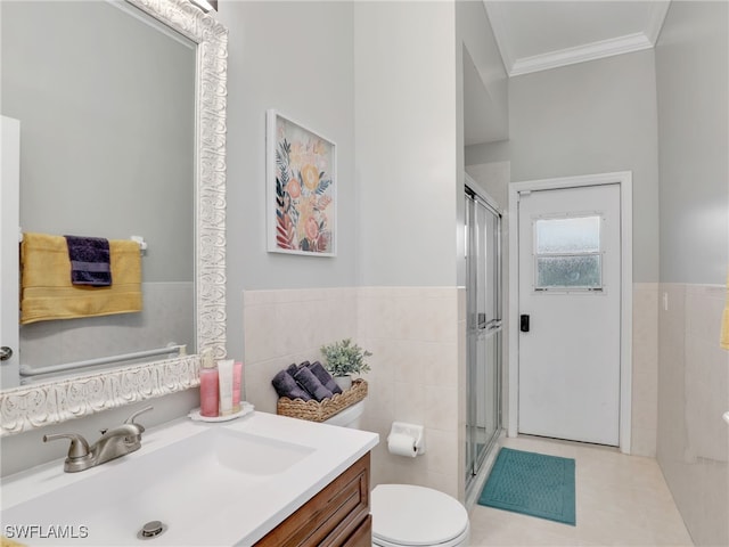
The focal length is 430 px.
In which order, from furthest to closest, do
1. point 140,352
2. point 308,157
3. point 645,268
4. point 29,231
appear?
point 645,268 > point 308,157 > point 140,352 > point 29,231

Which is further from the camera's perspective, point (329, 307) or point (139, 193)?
point (329, 307)

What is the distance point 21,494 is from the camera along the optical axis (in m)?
0.80

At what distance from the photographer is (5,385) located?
0.83m

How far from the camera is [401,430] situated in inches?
78.2

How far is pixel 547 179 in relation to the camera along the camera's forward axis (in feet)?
10.7

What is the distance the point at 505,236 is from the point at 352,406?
222cm

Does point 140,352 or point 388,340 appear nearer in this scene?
point 140,352

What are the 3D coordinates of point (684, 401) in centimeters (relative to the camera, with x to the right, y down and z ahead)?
(164, 66, 223)

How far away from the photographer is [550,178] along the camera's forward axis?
326 centimetres

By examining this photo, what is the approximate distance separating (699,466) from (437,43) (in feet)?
7.32

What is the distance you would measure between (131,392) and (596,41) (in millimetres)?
3538

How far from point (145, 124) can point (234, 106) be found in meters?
0.36

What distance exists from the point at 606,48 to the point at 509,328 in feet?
6.98

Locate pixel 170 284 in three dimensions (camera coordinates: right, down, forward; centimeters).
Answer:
(-53, 3, 119)

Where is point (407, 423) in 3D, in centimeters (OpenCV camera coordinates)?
(20, 69, 200)

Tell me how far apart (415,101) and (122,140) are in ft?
4.38

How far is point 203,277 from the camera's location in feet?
4.16

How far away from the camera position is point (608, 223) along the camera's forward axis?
312 centimetres

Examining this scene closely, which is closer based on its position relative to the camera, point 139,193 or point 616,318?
point 139,193

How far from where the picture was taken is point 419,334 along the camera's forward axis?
1.98 metres

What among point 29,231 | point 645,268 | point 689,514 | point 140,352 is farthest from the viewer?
point 645,268

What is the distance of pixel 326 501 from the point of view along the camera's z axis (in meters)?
0.95
